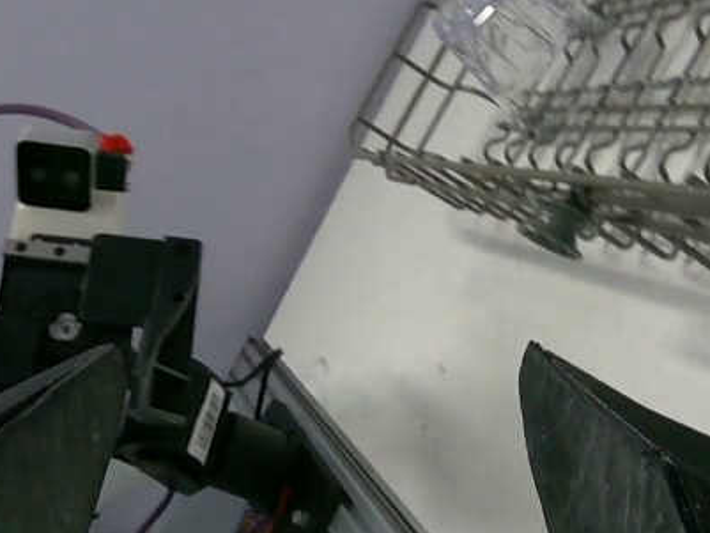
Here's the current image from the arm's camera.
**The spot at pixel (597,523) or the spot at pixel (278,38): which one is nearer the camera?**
The spot at pixel (597,523).

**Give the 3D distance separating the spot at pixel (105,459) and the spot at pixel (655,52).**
39.1 cm.

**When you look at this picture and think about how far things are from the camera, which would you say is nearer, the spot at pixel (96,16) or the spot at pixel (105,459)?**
The spot at pixel (105,459).

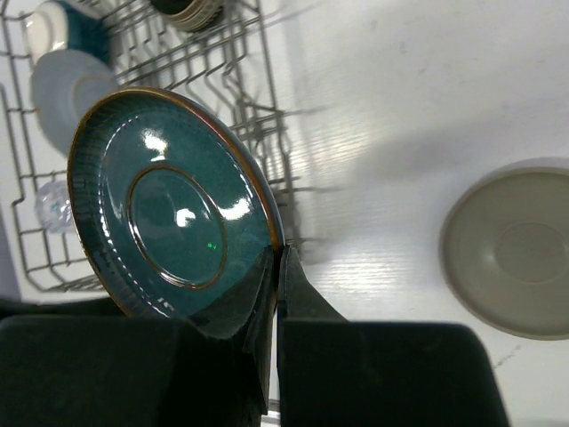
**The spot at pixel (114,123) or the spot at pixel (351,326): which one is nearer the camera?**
The spot at pixel (351,326).

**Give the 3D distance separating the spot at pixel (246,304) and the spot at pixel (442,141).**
28.9 cm.

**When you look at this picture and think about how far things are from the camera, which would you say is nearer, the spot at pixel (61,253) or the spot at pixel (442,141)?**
The spot at pixel (442,141).

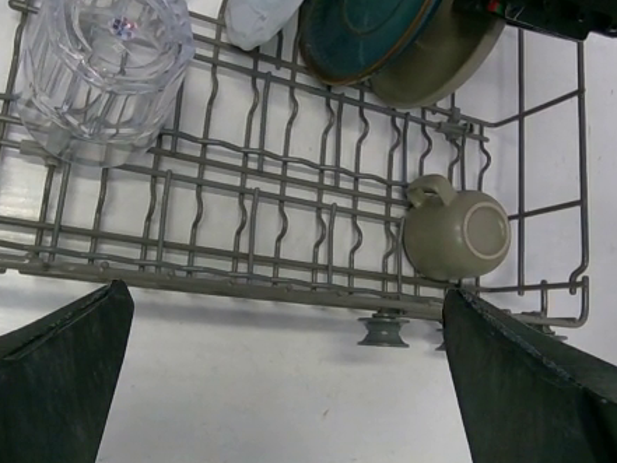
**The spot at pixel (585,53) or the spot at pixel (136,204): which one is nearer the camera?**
The spot at pixel (136,204).

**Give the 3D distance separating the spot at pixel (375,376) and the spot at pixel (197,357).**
13.1 cm.

